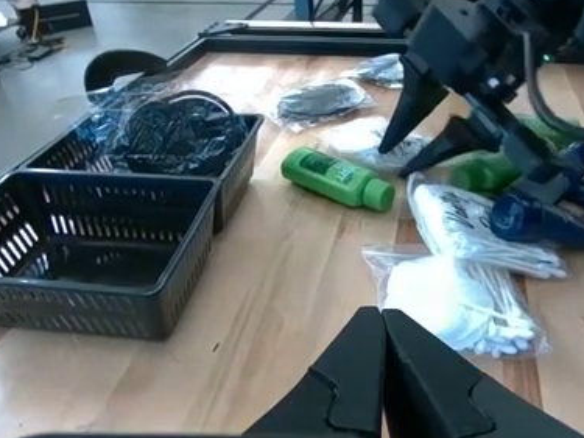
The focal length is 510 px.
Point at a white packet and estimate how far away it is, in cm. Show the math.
Pixel: (450, 211)
Opposite edges: (411, 208), (563, 263)
Apparent size = √((563 − 411)² + (263 − 208)²) = 162 px
Real size ≈ 10.8 cm
Distance = focal length × real size ÷ apparent size = 510 × 10.8 ÷ 162 = 34.0 cm
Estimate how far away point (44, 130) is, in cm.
292.3
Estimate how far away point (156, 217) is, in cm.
36.8
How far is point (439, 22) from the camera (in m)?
0.32
